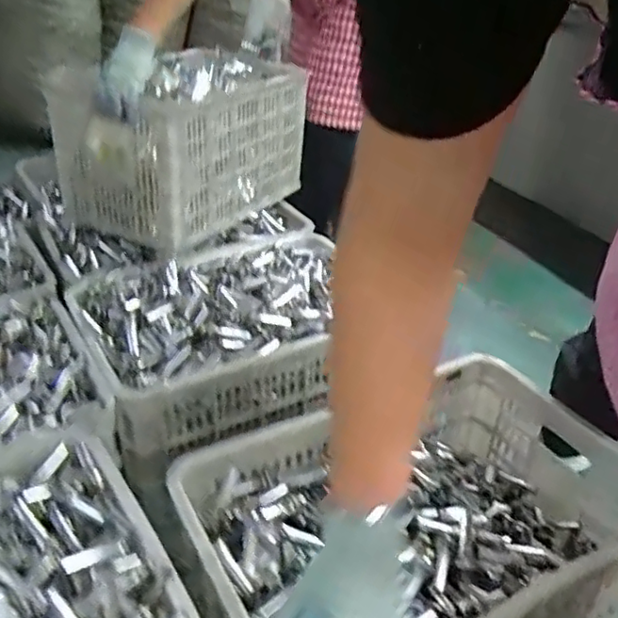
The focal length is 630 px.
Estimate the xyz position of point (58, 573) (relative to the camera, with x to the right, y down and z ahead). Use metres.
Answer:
(-0.246, 0.259, 0.619)

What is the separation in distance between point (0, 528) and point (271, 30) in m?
1.103

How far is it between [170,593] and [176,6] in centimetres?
90.1

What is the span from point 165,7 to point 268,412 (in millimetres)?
674

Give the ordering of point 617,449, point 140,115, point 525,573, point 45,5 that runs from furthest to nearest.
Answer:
point 45,5 > point 140,115 > point 617,449 > point 525,573

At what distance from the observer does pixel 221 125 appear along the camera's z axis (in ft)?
3.751

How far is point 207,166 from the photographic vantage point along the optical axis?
112.8cm

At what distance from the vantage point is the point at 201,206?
114.4 cm

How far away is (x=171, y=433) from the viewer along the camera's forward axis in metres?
0.935

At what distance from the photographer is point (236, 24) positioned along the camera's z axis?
231.4cm

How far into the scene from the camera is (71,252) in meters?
1.185

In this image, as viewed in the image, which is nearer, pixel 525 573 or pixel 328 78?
pixel 525 573

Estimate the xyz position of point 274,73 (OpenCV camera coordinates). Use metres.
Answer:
(-0.072, -0.494, 1.326)

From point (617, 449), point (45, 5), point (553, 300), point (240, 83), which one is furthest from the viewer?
point (45, 5)

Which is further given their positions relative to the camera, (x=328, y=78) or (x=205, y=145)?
(x=328, y=78)

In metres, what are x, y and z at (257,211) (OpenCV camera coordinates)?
(-0.105, -0.200, 1.296)

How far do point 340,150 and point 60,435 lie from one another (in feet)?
2.949

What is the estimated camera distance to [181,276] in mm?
1165

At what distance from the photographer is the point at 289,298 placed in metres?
1.073

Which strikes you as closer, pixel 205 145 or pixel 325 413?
pixel 325 413

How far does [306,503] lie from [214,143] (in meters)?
0.658

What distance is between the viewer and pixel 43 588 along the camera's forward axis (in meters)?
0.602

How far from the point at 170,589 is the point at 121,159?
762 mm
